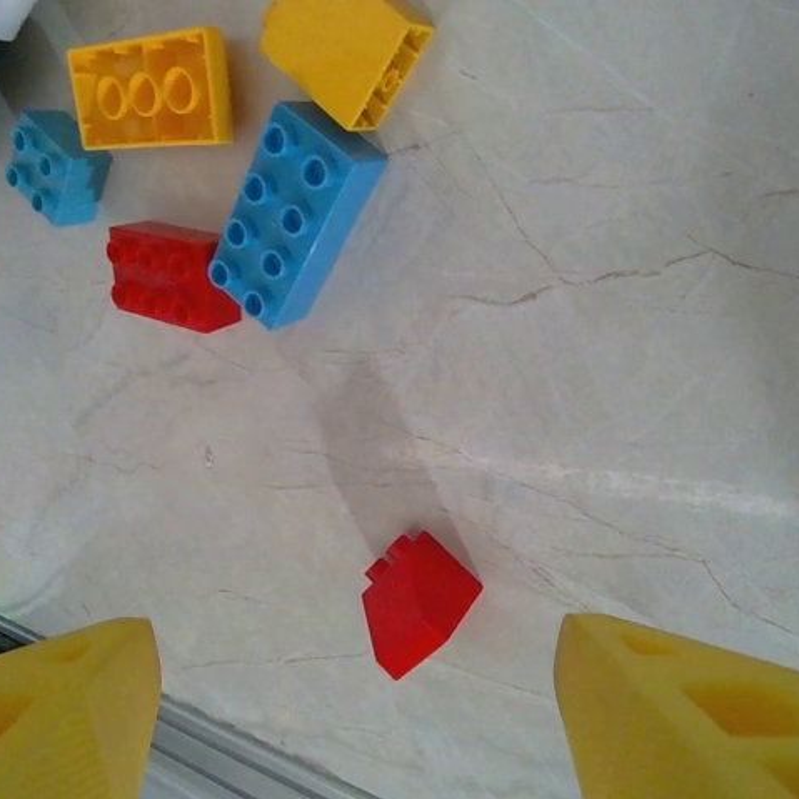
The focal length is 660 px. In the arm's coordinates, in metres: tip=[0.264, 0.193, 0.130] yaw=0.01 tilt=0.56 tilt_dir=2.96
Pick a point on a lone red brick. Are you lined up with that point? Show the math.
Lone red brick: at (421, 603)
Where the gripper would land: (572, 398)
Gap right in the picture ≈ -0.035 m
Gap up in the picture ≈ -0.069 m
Picture right, in the arm's axes = (cos(yaw), sin(yaw)) = (cos(0.01), sin(0.01)) = (1.000, 0.010)
Picture up, in the arm's axes = (-sin(yaw), cos(yaw)) = (-0.010, 1.000)
Move = gap right × picture right + gap up × picture up = -0.035 × (1.000, 0.010) + (-0.069) × (-0.010, 1.000) = (-0.034, -0.069) m
New position = tip + move = (0.264, 0.193) + (-0.034, -0.069) = (0.230, 0.124) m
Distance to move = √((-0.034)² + (-0.069)²) = 0.077 m
Lined up (within 0.02 m)? 0.077 ≥ 0.02, so no
